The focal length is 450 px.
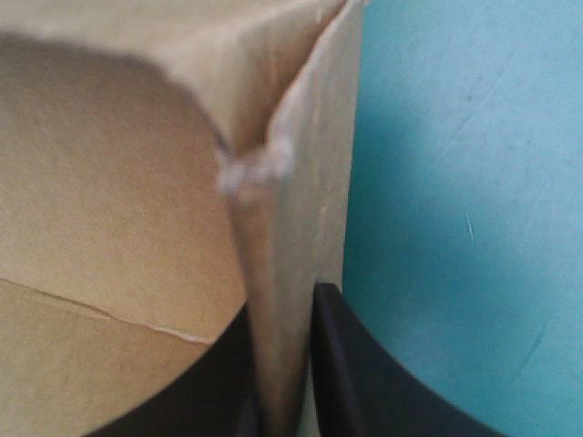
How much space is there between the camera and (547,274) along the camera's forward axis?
0.191 m

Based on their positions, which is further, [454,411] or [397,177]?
[397,177]

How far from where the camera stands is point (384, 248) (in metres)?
0.215

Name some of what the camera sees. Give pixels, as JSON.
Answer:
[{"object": "board", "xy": [274, 237]}]

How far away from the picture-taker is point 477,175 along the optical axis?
20.1 cm

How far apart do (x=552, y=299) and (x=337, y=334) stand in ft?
0.466

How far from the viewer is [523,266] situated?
7.65 inches

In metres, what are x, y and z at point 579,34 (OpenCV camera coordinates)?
(0.120, -0.068, 0.187)

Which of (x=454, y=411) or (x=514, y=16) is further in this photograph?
(x=514, y=16)

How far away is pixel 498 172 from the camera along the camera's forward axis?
19.8 cm

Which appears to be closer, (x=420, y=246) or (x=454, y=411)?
(x=454, y=411)

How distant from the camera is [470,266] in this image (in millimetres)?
202

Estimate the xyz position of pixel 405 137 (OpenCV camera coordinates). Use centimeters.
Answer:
(5.4, -2.8, 21.2)

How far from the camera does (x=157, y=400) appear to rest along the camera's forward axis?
0.068m

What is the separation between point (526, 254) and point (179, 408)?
0.569ft

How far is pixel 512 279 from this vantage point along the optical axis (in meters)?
0.196

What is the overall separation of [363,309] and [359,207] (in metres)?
0.050

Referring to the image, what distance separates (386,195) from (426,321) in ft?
0.200
